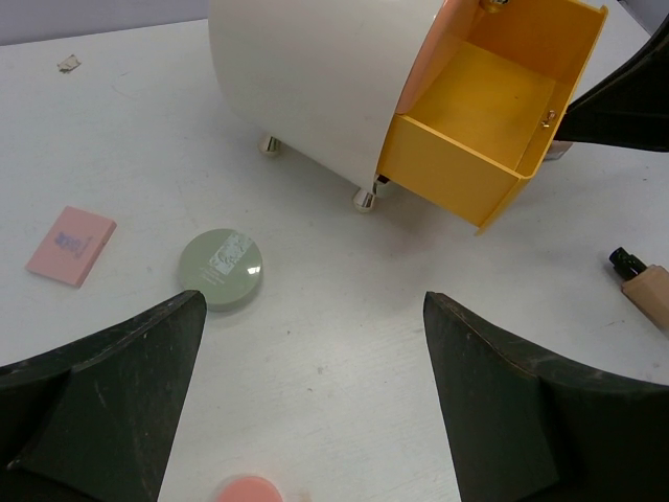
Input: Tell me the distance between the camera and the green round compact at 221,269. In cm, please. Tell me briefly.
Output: Around 37.4cm.
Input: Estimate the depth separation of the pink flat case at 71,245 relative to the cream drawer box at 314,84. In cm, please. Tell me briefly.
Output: About 10.9cm.
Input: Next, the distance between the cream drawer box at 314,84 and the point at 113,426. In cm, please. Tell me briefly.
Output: My estimate is 25.4cm.
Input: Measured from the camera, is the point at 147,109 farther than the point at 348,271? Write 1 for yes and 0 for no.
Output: 1
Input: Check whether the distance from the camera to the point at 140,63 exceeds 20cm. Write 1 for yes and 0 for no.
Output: 1
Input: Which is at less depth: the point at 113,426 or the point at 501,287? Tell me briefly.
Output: Going with the point at 113,426.
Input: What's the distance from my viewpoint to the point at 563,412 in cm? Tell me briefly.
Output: It's about 6.1cm away.
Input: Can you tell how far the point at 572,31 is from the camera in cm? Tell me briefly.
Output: Approximately 37.0cm.
